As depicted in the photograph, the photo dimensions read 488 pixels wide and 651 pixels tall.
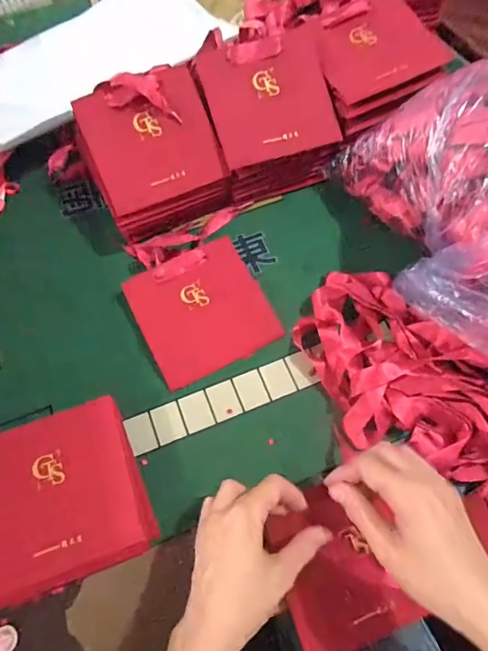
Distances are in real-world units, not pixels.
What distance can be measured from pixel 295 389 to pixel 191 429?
117mm

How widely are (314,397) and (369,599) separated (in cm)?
18.9

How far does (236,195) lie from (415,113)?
21.6 cm

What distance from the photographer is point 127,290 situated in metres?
0.491

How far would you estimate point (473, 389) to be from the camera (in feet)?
1.340

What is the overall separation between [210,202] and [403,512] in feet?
1.281

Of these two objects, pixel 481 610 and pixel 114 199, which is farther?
pixel 114 199

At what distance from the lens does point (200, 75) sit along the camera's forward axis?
19.93 inches

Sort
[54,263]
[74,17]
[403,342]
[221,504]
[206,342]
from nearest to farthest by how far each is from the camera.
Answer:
[221,504] < [403,342] < [206,342] < [54,263] < [74,17]

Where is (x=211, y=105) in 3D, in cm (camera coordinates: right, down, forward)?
(-3.8, -25.6, 50.8)

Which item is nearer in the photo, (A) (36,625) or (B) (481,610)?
(B) (481,610)

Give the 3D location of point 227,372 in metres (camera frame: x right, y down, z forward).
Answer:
(-0.018, 0.052, 0.477)

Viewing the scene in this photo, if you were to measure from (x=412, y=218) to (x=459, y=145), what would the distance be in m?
0.098

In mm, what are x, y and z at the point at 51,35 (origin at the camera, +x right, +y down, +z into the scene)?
(-305, -460, 694)

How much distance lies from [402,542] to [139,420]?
10.76 inches

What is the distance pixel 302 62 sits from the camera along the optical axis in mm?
515

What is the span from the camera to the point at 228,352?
0.485m

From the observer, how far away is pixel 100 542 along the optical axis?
0.381m

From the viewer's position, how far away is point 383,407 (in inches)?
16.90

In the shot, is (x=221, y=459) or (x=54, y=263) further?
(x=54, y=263)

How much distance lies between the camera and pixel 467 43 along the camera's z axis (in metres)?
0.699

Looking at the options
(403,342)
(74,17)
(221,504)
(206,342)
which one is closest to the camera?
(221,504)

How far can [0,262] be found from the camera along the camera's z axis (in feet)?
1.763
